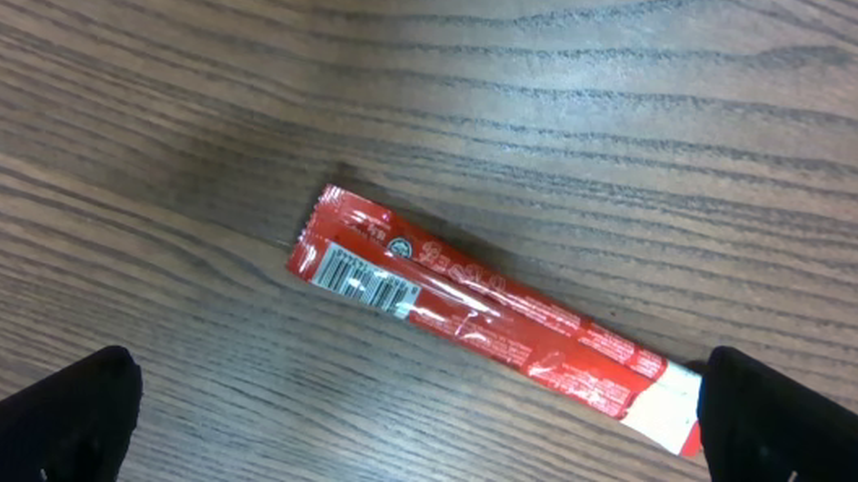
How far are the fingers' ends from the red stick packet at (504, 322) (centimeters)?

Distance is 8.3 cm.

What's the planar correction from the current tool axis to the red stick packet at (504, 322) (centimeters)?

You'd move 3.1 cm right and 4.2 cm down.

